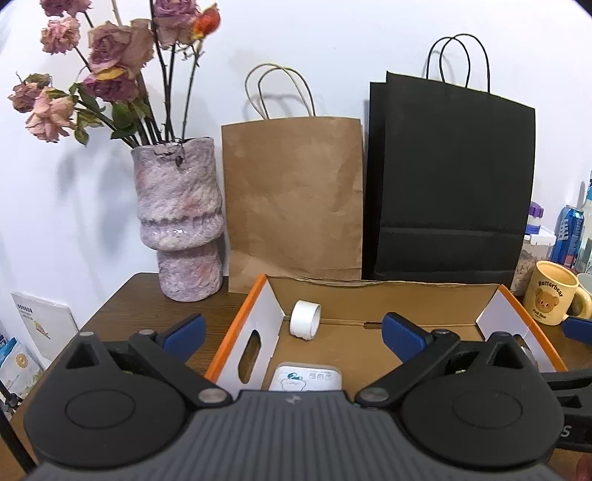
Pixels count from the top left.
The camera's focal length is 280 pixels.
[request] Given the spot at pixel 350,68 and the spot at pixel 165,87, return the one closer to the camera.
[reply] The spot at pixel 165,87.
[request] Let me know the depth of the spot at pixel 467,302. (Unit: metres)
[reply] 0.318 m.
[request] How long would a straight line from the spot at pixel 97,189 to the spot at pixel 308,192 be in metres?
[reply] 0.442 m.
[request] hey which is further back, the spot at pixel 420,118 or the spot at pixel 308,192
[reply] The spot at pixel 308,192.
[request] How far away from the viewer does the spot at pixel 97,189 sit in metres?
[reply] 0.461 m.
[request] What distance separates the spot at pixel 484,366 from the camera in metres?
[reply] 0.061 m.
[request] What is the direct line distance between the spot at pixel 350,68 and the spot at pixel 420,118 in metres?
[reply] 0.156 m.
